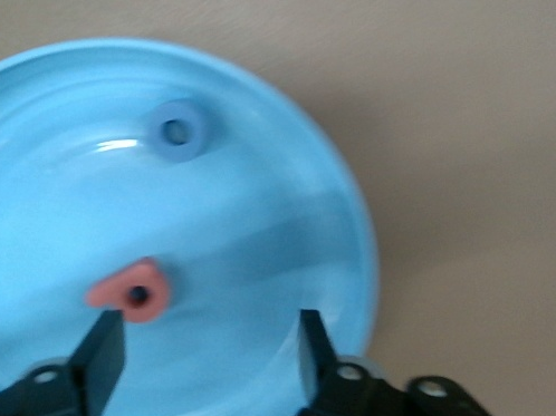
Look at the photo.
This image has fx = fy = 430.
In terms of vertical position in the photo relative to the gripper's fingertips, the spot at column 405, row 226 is further up.
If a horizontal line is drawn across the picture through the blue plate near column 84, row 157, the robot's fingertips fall below it.
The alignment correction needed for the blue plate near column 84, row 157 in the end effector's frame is 5.2 centimetres to the left and 6.4 centimetres up.
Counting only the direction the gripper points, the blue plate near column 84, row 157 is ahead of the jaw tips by 1.7 centimetres.
